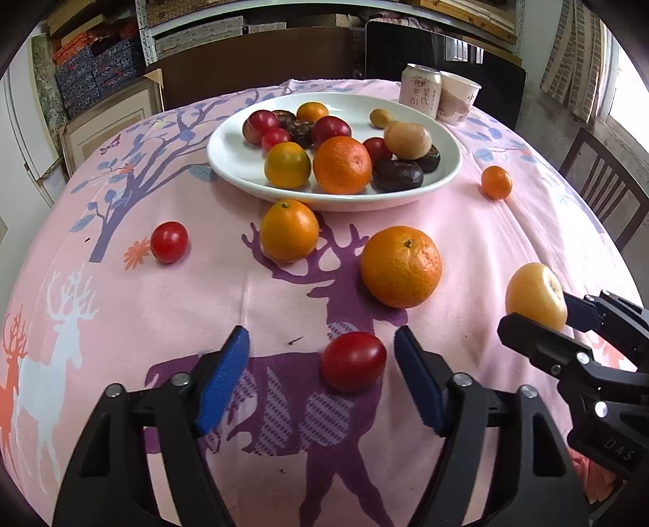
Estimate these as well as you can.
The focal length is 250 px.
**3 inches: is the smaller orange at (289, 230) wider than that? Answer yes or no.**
No

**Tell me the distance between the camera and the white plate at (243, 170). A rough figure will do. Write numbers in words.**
Eight inches

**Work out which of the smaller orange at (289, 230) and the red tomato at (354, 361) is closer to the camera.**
The red tomato

